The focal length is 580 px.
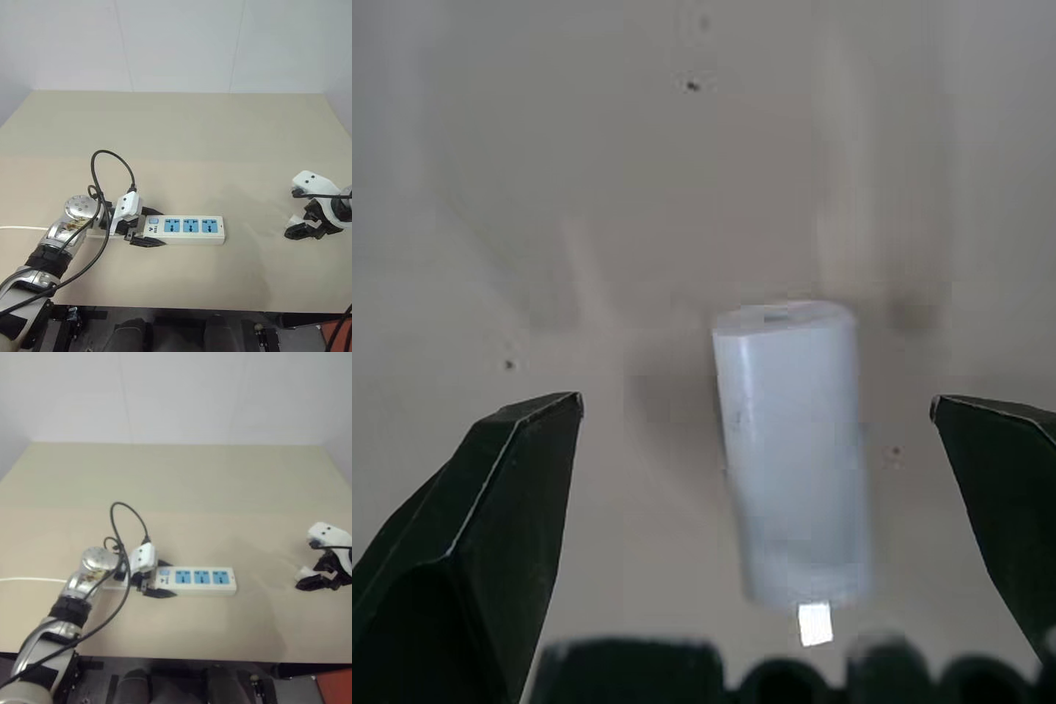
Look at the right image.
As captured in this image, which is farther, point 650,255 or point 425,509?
point 650,255

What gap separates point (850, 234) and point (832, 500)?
0.180ft

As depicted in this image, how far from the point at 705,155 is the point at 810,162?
22mm

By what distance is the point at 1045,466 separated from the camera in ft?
0.240

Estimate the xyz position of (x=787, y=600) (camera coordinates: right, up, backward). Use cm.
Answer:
(1.4, -4.3, -10.0)

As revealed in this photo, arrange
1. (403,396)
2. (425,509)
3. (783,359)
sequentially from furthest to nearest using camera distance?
1. (403,396)
2. (783,359)
3. (425,509)

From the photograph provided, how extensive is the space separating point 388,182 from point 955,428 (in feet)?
0.393

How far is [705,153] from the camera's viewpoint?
0.385ft

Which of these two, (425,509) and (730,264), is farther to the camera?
(730,264)

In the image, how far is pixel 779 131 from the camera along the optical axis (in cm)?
11.6

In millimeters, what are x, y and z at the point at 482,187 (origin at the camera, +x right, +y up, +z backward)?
(-46, 34, -119)

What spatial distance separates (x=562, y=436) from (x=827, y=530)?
0.157ft

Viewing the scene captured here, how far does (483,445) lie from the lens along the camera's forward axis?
2.84 inches

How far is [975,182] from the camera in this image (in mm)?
119

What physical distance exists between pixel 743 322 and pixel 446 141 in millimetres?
72

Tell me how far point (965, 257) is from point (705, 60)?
0.067m

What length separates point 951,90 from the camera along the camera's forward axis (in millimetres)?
115

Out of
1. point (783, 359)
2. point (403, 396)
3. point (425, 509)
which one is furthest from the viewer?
point (403, 396)

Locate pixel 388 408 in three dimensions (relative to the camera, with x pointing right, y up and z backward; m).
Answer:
(-0.070, -0.012, -0.128)

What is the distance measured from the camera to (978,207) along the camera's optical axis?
12.0cm

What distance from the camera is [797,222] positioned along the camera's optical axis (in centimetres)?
12.0

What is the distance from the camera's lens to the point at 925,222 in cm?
12.0

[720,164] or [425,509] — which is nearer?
[425,509]
